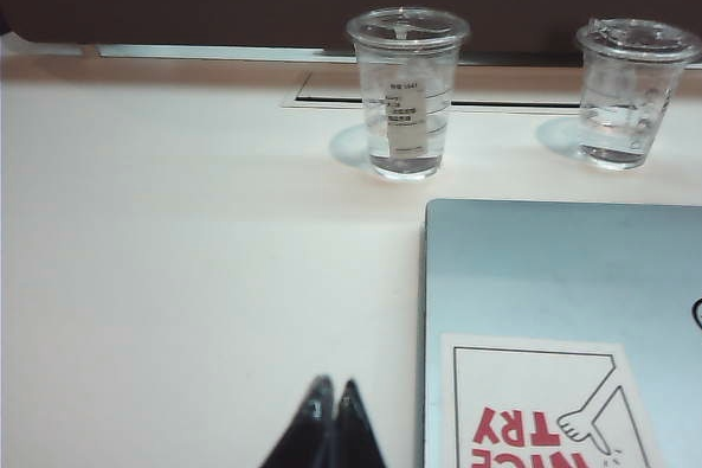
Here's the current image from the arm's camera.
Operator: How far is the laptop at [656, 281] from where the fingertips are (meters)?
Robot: approximately 0.273 meters
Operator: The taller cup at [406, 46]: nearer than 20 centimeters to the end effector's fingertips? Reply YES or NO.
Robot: NO
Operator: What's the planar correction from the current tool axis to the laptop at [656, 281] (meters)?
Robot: 0.162 meters to the right, then 0.121 meters down
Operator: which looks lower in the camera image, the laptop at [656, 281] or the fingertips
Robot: the fingertips
